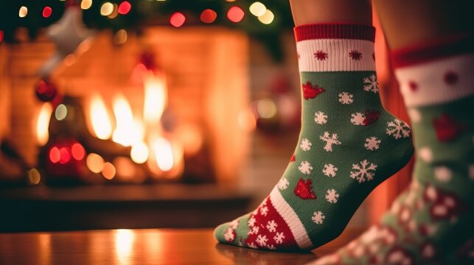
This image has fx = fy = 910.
I'm wondering how far the ribbed sock cuff located at 335,47 is from the knitted sock located at 327,146.
109 mm
I want to know how far the knitted sock located at 327,146 is from the camera.
1005 mm
What distance separates the ribbed sock cuff located at 335,47 from the camera?
988 mm
distance camera the point at 422,73
796 mm
the depth at the point at 297,199?
1012 mm
camera to the point at 343,93 distance pls
993 mm
please estimate depth for the point at 321,154
1008 mm
